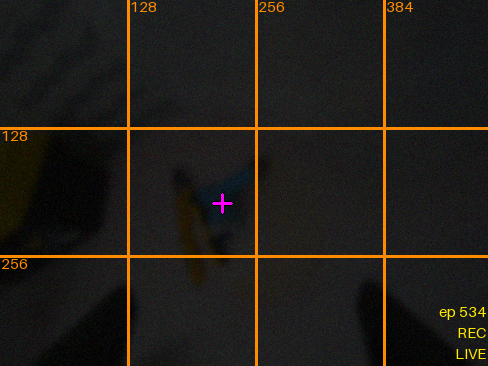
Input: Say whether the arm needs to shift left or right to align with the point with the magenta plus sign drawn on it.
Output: Left.
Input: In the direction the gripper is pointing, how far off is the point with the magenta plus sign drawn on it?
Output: Roughly 182mm.
